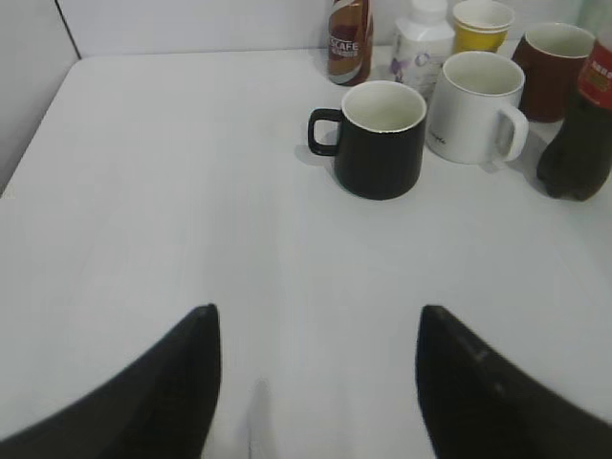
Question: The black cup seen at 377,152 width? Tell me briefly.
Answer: 0.114 meters

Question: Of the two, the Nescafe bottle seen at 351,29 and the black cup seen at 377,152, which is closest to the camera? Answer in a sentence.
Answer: The nearer one is the black cup.

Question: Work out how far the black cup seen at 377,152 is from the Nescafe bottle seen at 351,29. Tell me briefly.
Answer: Straight line: 0.207 meters.

